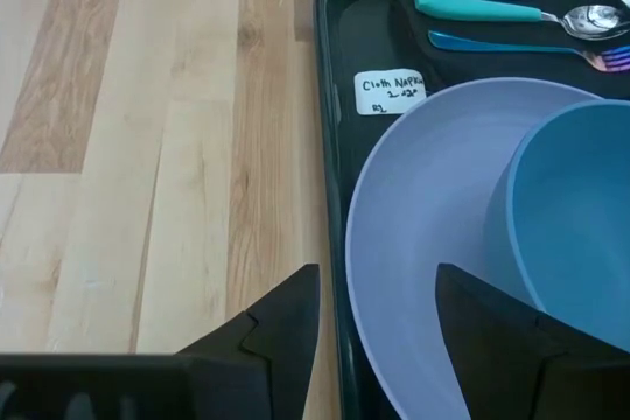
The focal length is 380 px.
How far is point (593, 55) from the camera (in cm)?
31.3
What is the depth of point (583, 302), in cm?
21.2
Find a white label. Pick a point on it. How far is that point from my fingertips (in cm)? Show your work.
Where the fingertips would meet: at (379, 277), depth ~ 10.9 cm
White label: at (391, 90), depth ~ 26.8 cm
Ahead = object depth - fingertip depth = 26.8 - 10.9 = 15.9 cm
Right of the fingertips ~ 2.4 cm
Down from the fingertips ~ -10.5 cm
Straight-line distance = sqrt(ahead**2 + right**2 + down**2) = sqrt(15.9**2 + 2.4**2 + (-10.5)**2) = 19.2 cm
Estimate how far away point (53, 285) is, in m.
0.194
